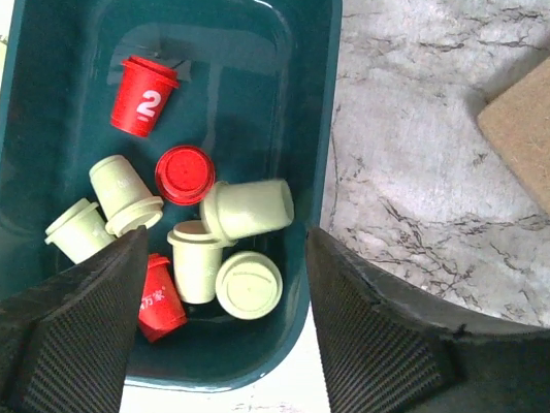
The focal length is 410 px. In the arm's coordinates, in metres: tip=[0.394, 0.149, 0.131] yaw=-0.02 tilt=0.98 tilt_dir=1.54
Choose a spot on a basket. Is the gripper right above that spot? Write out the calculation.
Basket: pixel (240, 25)
Going straight down, the gripper lands at: (220, 237)
Error right in the picture ≈ 0.012 m
Error up in the picture ≈ 0.137 m
Picture right, in the arm's axes = (cos(yaw), sin(yaw)) = (cos(-0.02), sin(-0.02)) = (1.000, -0.020)
Picture up, in the arm's axes = (-sin(yaw), cos(yaw)) = (0.020, 1.000)
Move = error right × picture right + error up × picture up = 0.012 × (1.000, -0.020) + 0.137 × (0.020, 1.000) = (0.015, 0.137) m
Target = tip + move = (0.394, 0.149) + (0.015, 0.137) = (0.409, 0.286) m
Distance to move = √(0.015² + 0.137²) = 0.138 m
Lined up (within 0.02 m)? 0.138 ≥ 0.02, so no
